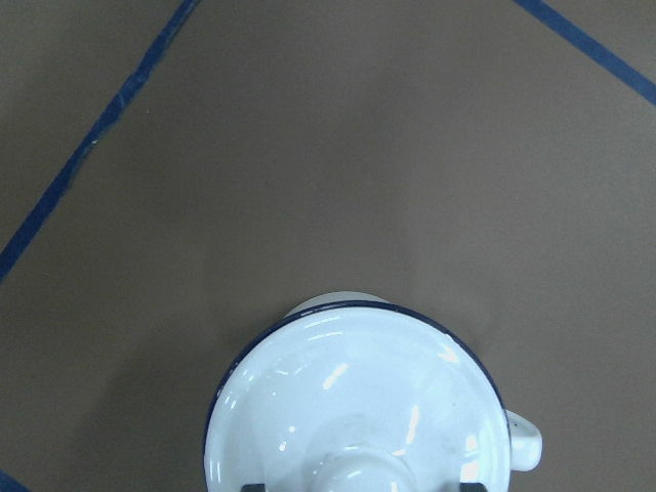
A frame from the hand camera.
Question: Depth reading at pixel (607, 117)?
[1] 80.9 cm
[2] 26.8 cm
[3] 46.5 cm
[4] 140.8 cm
Answer: [2] 26.8 cm

Question: Estimate the camera's range to pixel (158, 107).
[1] 40.2 cm
[2] 27.0 cm
Answer: [2] 27.0 cm

Question: Tell me how far into the scene pixel (650, 412) sits, measured from the camera.
[1] 51.0 cm
[2] 26.8 cm
Answer: [2] 26.8 cm

Question: How far does pixel (158, 146) lie from the point of view of this shot?
[1] 55.6 cm
[2] 27.0 cm
[3] 13.1 cm
Answer: [2] 27.0 cm

